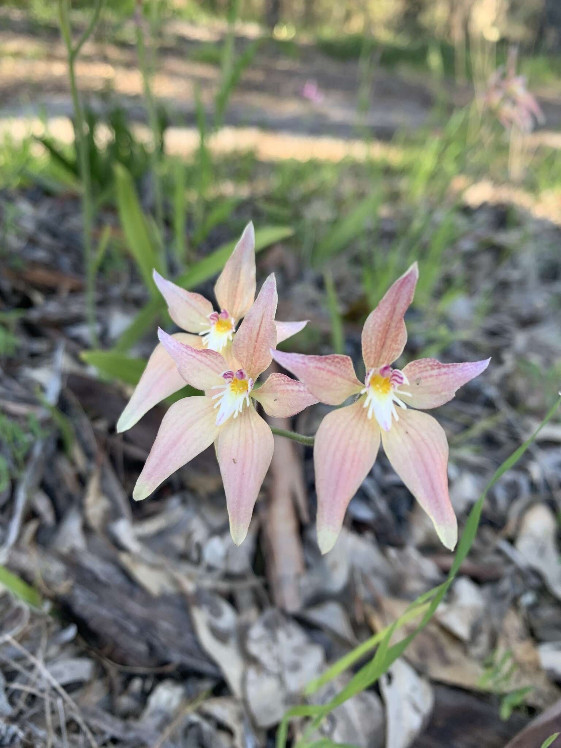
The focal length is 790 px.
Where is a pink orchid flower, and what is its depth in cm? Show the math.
Position in the image: (381, 417)
Edges: (325, 552), (415, 262)
Apparent size = √((415 - 325)² + (552 - 262)²) = 304 px
Real size ≈ 4.7 cm
Depth = focal length × real size / apparent size = 790 × 4.7 / 304 = 12.2 cm
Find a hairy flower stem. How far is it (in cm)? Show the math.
Position in the image: (153, 129)
Edges: (137, 8), (164, 264)
Apparent size = √((164 - 137)² + (264 - 8)²) = 257 px
Real size ≈ 6.4 cm
Depth = focal length × real size / apparent size = 790 × 6.4 / 257 = 19.7 cm
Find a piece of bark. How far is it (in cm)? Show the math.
Position in the image: (117, 609)
Edges: (13, 550), (218, 675)
Apparent size = √((218 - 13)² + (675 - 550)²) = 240 px
Real size ≈ 4.9 cm
Depth = focal length × real size / apparent size = 790 × 4.9 / 240 = 16.1 cm
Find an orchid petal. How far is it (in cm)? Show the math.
Position in the image: (342, 466)
Edges: (322, 553), (357, 401)
Apparent size = √((357 - 322)² + (553 - 401)²) = 156 px
Real size ≈ 2.4 cm
Depth = focal length × real size / apparent size = 790 × 2.4 / 156 = 12.2 cm
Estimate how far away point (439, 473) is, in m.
0.122
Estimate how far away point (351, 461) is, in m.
0.121
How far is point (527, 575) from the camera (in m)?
0.183
